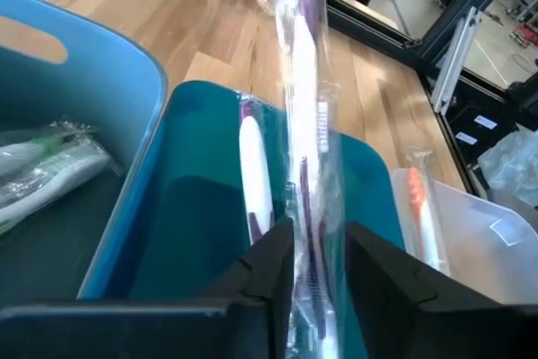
Is the white toothbrush @ (253, 170) leftward or rightward of the gripper? Answer in a sentence.
From the hand's current position, the white toothbrush @ (253, 170) is to the left.
In the wrist view, how should the gripper be shifted to sit in line with the purple-tinted toothbrush @ (311, 130)? Answer in a sentence.
The in-plane displacement between the gripper axis and the purple-tinted toothbrush @ (311, 130) amounts to 0.3 cm left and 3.6 cm up.
Where along the depth axis is the purple-tinted toothbrush @ (311, 130), counting from the camera? Answer in a sentence.
Seen from the camera, the purple-tinted toothbrush @ (311, 130) lies at a depth of 10.0 cm.
Up or down from the gripper's aim in the wrist cam: how far to the white toothbrush @ (253, 170)? Answer in a sentence.
In the tool frame, the white toothbrush @ (253, 170)'s up/down displacement from the approach line is 0.6 cm up.
How much further along its pointing direction must the tool tip go to reach the level of the white toothbrush @ (253, 170)? Answer in a sentence.
Ignoring sideways offset, the white toothbrush @ (253, 170) is ahead of the fingertips along the gripper's axis by 5.7 cm.
